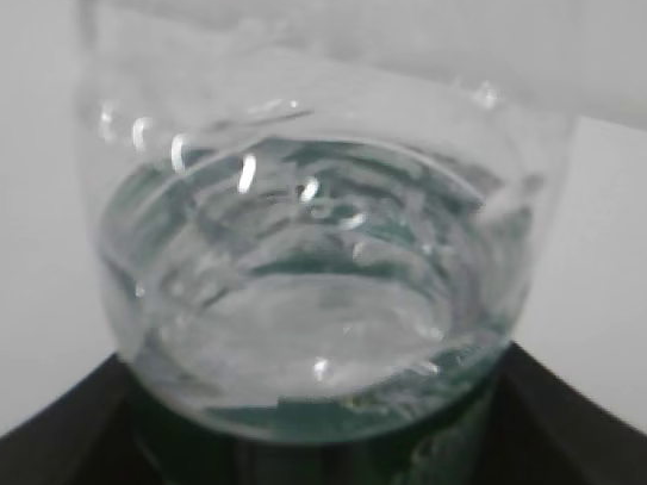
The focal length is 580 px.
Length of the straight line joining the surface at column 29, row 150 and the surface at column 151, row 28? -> 139 millimeters
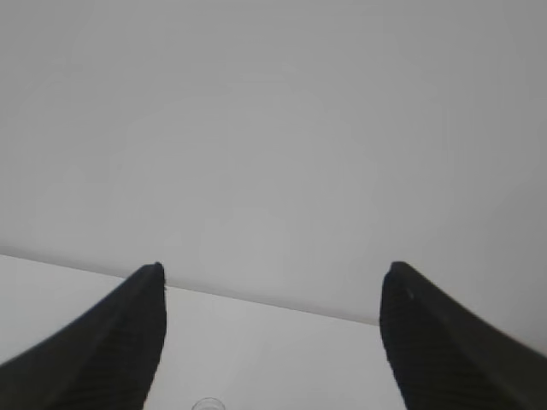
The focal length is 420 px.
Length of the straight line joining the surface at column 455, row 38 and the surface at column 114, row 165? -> 499 millimeters
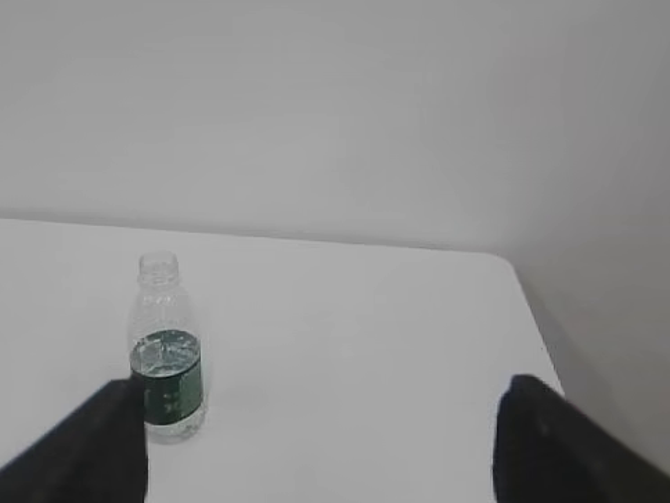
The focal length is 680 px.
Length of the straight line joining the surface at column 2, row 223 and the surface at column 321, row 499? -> 564 millimeters
